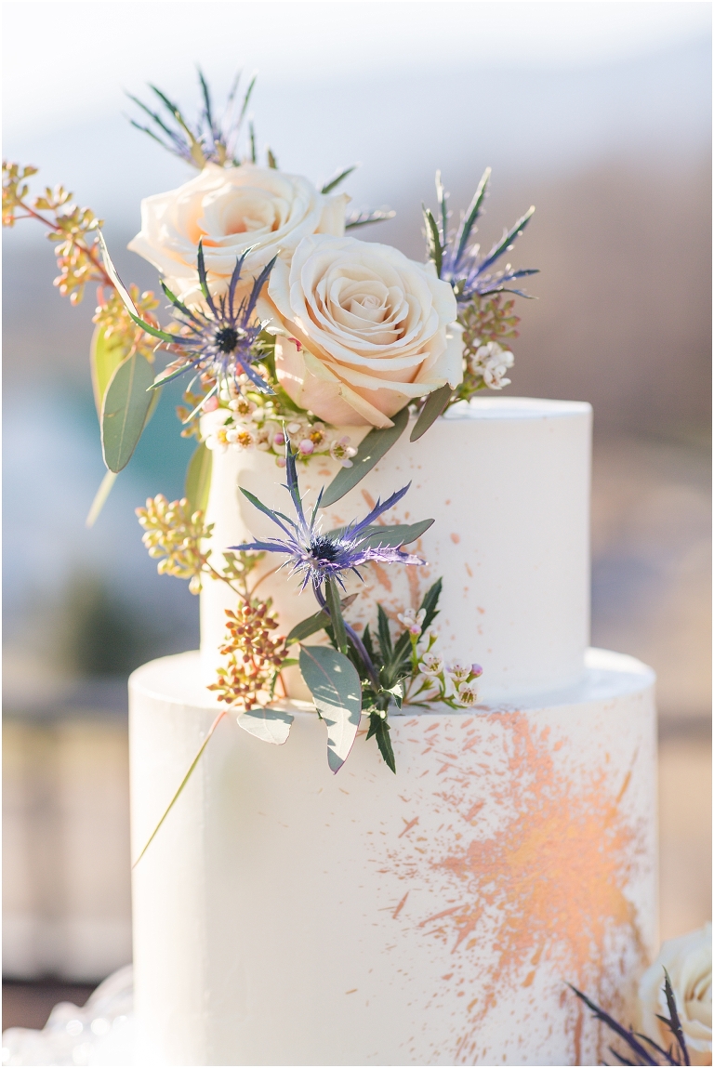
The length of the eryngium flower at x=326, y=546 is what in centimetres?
Estimated 6.7 cm.
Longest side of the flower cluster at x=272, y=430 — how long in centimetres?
Somewhere around 5.9 cm.
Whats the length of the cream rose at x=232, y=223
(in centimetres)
That's around 8.5 cm.
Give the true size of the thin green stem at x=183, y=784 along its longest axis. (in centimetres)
I'd say 7.2 cm.
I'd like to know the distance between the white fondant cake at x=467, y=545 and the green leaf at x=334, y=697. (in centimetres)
I get 8.8 cm.
